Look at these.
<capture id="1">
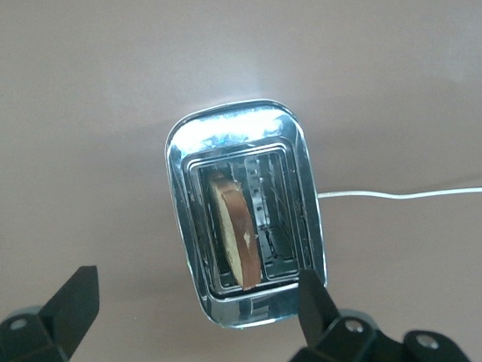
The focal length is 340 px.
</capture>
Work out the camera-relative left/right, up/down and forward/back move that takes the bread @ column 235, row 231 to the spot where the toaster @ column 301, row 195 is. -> 7.3 cm to the right, 2.7 cm up, 5.1 cm forward
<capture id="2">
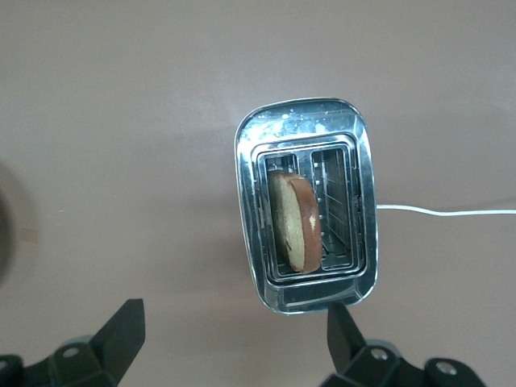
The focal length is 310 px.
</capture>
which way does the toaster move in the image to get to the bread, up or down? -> down
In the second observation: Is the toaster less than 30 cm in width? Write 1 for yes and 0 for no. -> 1
